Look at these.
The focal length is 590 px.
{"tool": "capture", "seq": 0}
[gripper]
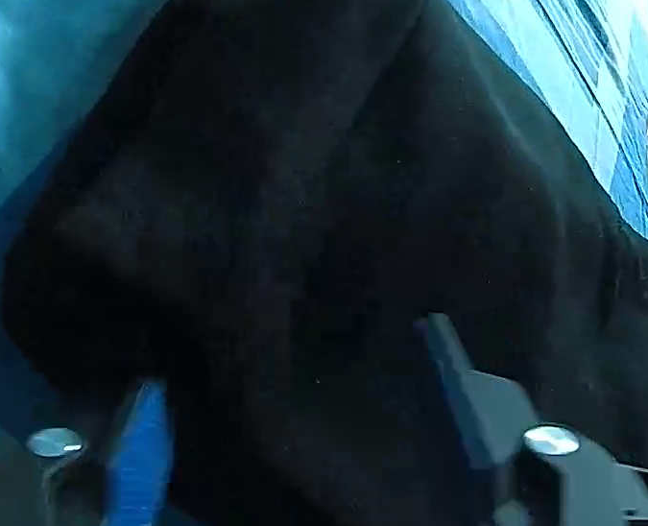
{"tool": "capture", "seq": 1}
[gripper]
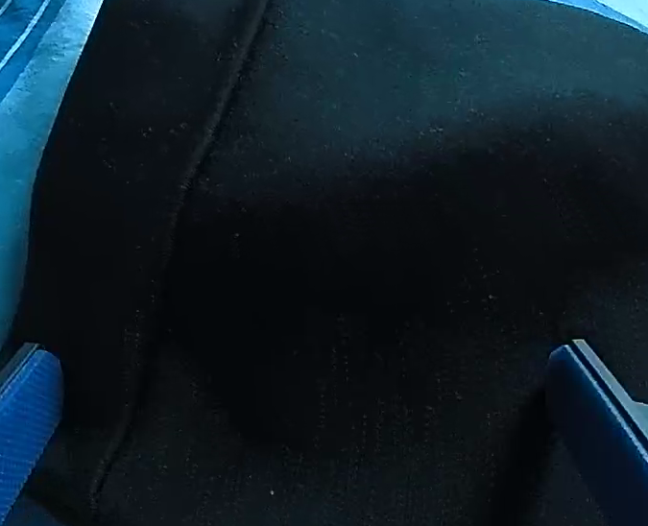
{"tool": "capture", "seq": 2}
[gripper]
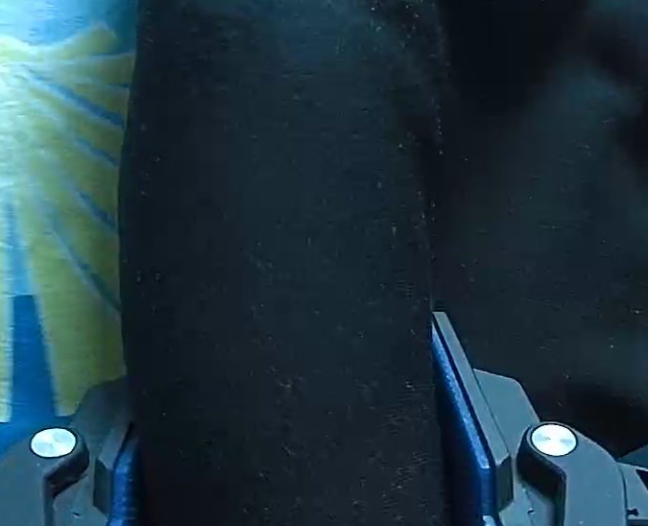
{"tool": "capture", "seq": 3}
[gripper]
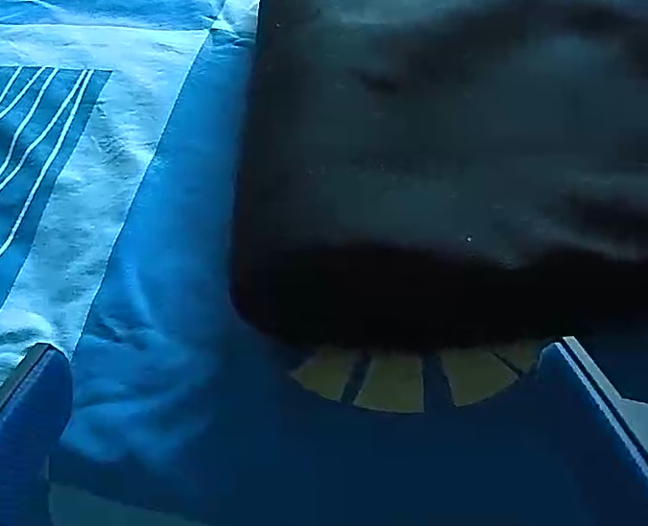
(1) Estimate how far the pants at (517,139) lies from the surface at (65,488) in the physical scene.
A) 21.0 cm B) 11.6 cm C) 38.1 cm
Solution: A
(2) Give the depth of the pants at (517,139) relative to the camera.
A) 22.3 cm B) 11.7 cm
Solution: A
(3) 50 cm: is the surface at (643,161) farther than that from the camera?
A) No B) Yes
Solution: A
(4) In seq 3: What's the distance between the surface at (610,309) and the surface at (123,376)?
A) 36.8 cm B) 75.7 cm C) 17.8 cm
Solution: C
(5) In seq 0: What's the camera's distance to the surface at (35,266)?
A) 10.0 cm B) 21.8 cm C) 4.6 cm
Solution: A
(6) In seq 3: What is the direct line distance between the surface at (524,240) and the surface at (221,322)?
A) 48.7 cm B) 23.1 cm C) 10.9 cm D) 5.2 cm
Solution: C
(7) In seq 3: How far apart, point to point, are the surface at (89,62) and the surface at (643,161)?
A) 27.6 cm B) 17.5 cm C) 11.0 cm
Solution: A
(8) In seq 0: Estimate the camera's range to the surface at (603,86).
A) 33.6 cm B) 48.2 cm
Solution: A
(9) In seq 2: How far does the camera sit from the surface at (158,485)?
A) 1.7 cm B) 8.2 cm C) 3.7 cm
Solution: B
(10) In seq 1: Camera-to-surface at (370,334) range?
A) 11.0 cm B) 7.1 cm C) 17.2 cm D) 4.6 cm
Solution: A
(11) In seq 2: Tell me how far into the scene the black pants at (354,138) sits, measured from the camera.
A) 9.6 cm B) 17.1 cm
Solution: A
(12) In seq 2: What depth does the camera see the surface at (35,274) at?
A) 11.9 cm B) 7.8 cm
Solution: A
